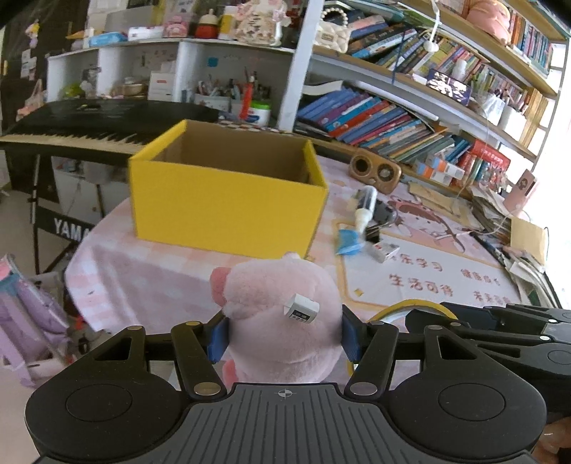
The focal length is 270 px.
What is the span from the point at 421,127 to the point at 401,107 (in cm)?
9.9

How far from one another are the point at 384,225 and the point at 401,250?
0.07 metres

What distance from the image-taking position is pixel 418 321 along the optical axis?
0.570 feet

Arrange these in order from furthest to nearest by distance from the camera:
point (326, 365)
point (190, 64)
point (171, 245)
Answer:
point (190, 64), point (171, 245), point (326, 365)

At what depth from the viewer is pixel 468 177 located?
82.6 cm

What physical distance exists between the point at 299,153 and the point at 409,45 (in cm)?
61.0

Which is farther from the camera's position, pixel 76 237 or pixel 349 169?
pixel 76 237

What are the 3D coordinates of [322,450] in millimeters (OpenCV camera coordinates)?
(7, 39, 40)

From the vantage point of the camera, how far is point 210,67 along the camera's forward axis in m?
0.88

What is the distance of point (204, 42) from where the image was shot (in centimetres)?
69.7

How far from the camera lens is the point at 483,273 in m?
0.48

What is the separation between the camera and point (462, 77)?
59.3cm

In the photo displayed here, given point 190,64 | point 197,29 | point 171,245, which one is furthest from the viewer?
point 190,64

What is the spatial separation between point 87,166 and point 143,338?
1.26 meters

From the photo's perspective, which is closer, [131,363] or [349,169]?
[131,363]

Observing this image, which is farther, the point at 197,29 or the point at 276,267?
the point at 197,29

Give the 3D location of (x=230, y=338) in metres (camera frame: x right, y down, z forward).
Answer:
(-0.027, 0.044, 0.120)

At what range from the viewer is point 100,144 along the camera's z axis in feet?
1.75

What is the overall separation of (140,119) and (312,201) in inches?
25.87

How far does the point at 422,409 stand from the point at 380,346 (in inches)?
1.38

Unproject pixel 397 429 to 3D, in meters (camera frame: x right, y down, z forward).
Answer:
(0.024, 0.039, 0.044)

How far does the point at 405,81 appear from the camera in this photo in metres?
0.63

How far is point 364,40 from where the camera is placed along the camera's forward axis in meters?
0.61
